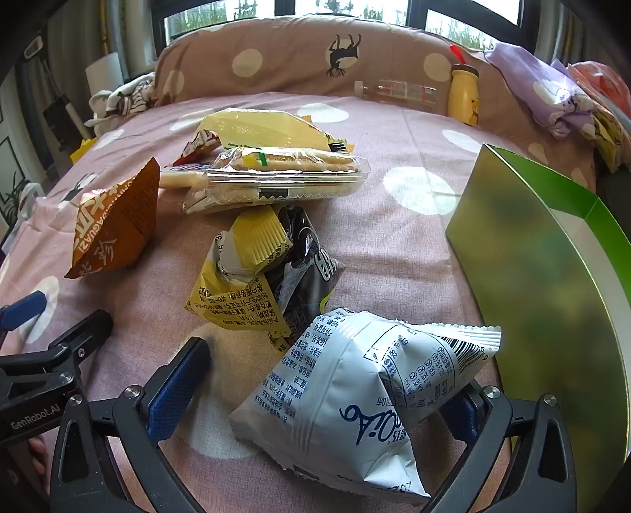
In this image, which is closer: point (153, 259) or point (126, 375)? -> point (126, 375)
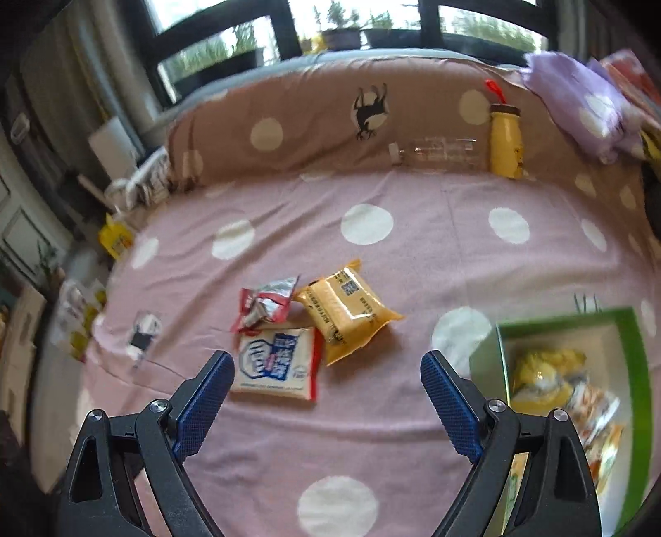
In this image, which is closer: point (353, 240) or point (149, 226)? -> point (353, 240)
